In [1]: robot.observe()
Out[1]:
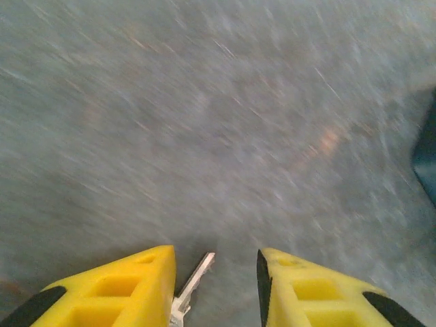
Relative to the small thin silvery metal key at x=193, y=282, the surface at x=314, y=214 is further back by 41 millimetres.
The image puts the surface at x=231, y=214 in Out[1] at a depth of 113 millimetres.
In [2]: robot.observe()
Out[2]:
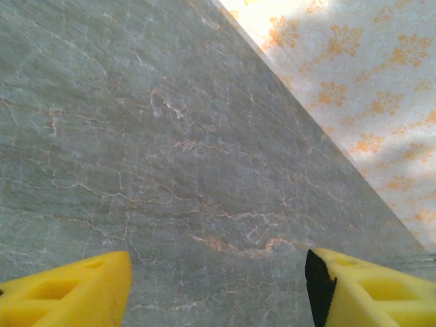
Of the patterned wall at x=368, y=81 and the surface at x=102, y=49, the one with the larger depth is the patterned wall at x=368, y=81.
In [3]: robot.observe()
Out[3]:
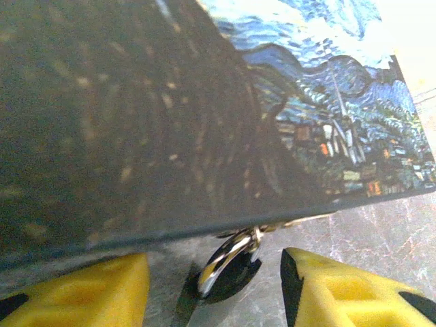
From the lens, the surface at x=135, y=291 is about 73 millimetres away.
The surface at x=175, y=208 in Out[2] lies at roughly 219 millimetres from the camera.
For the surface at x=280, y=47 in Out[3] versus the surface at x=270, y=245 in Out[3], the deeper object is the surface at x=270, y=245 in Out[3].
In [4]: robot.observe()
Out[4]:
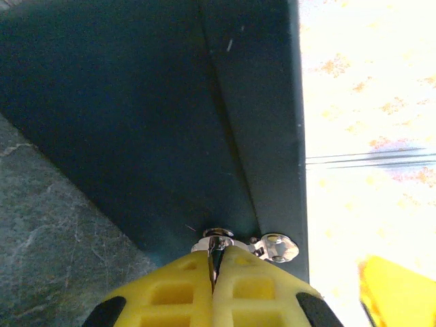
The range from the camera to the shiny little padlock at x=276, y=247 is 106 millimetres.
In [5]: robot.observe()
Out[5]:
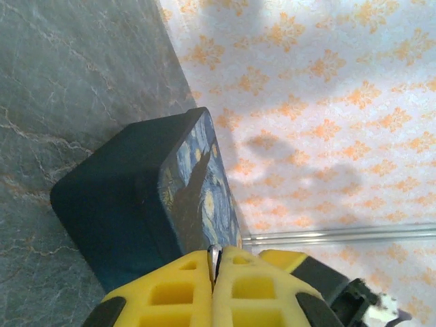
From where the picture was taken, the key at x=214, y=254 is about 85 millimetres away.
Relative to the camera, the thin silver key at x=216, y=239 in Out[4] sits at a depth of 100 millimetres.
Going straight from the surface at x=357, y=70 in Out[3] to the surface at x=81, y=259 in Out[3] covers 113 millimetres.
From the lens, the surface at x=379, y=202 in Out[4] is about 702 millimetres away.
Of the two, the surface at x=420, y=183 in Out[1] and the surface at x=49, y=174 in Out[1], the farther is the surface at x=420, y=183 in Out[1].
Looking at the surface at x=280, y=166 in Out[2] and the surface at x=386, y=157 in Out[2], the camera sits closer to the surface at x=280, y=166 in Out[2].
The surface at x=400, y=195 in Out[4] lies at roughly 694 millimetres from the camera.
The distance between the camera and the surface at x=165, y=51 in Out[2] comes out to 277 millimetres.
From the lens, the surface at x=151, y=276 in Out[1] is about 71 millimetres away.
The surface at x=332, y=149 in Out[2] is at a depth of 488 millimetres.
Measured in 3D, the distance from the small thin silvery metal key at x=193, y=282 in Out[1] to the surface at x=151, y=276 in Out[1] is 31 millimetres.
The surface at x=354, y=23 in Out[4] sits 413 millimetres from the camera.
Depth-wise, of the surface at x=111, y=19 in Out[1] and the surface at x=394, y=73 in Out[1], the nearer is the surface at x=111, y=19 in Out[1].
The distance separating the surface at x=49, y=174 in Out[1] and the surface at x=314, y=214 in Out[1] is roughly 120 millimetres.
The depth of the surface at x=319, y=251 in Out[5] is 815 millimetres.
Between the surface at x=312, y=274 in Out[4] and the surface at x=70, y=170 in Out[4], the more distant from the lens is the surface at x=312, y=274 in Out[4].
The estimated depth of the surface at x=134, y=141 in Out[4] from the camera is 73 millimetres.
